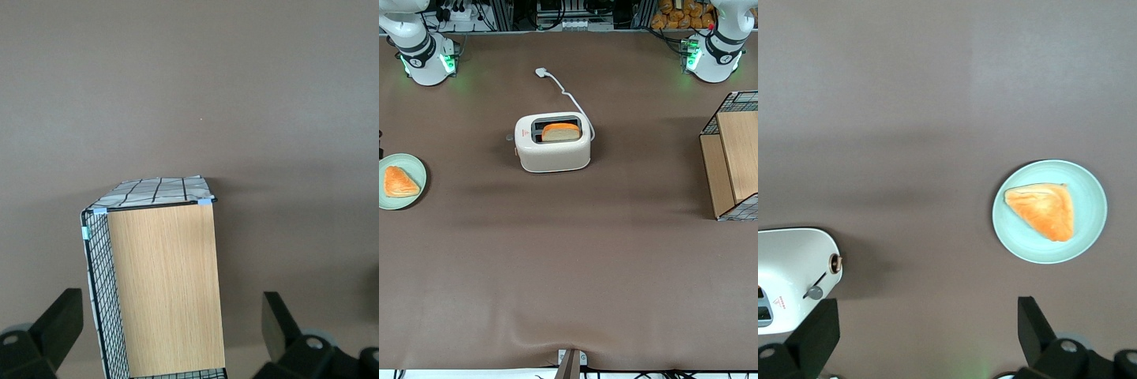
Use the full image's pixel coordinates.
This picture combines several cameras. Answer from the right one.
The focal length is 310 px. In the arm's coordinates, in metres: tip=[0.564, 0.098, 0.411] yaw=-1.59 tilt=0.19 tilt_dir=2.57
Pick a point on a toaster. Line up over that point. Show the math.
Toaster: pixel (774, 257)
Spot straight below the gripper: (967, 154)
Offset right in the image ≈ -0.315 m
Offset up in the image ≈ -0.147 m
Image right, in the arm's axes = (cos(yaw), sin(yaw)) = (cos(-1.59), sin(-1.59)) = (-0.019, -1.000)
Image up, in the arm's axes = (-sin(yaw), cos(yaw)) = (1.000, -0.019)
Move = offset right × image right + offset up × image up = -0.315 × (-0.019, -1.000) + (-0.147) × (1.000, -0.019) = (-0.141, 0.318) m
Target = tip + move = (0.564, 0.098) + (-0.141, 0.318) = (0.423, 0.416) m
Distance to move = √((-0.141)² + 0.318²) = 0.348 m
Lined up before moving (within 0.02 m)? 0.348 ≥ 0.02, so no
